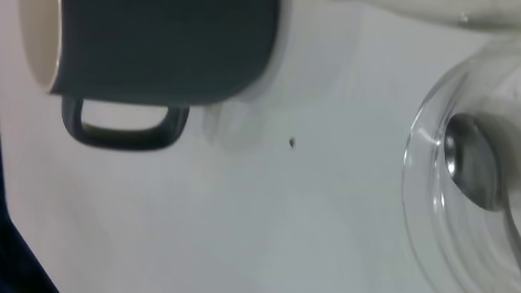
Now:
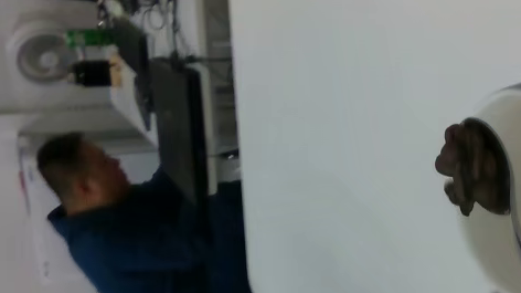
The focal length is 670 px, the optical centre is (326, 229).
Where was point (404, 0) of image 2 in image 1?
out of view
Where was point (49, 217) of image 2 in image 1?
out of view
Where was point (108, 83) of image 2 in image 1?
out of view
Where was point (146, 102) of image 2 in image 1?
out of view
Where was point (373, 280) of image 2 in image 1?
[79, 169]
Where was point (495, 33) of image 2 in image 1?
out of view
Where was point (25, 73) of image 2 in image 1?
out of view
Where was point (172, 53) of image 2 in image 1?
out of view
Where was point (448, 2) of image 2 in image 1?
out of view
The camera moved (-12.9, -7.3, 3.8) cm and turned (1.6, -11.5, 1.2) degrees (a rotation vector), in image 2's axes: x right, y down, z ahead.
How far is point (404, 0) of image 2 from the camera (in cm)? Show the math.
Match in image 1: out of view, so can't triangulate
Estimated depth ≈ 43.9 cm
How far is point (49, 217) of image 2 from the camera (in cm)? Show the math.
Match in image 1: out of view, so can't triangulate
Estimated depth ≈ 211.4 cm
